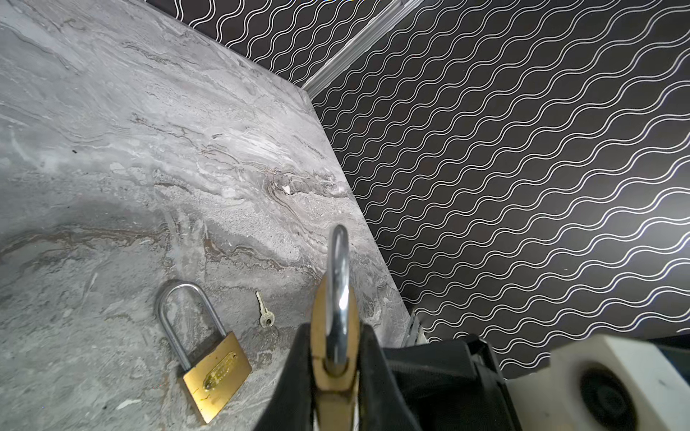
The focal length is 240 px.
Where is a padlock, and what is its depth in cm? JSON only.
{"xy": [214, 379], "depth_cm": 22.3}
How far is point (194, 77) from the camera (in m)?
0.389
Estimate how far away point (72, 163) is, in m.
0.218
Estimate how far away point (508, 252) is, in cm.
59.2
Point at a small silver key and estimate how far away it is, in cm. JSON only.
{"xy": [267, 319], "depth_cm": 31.1}
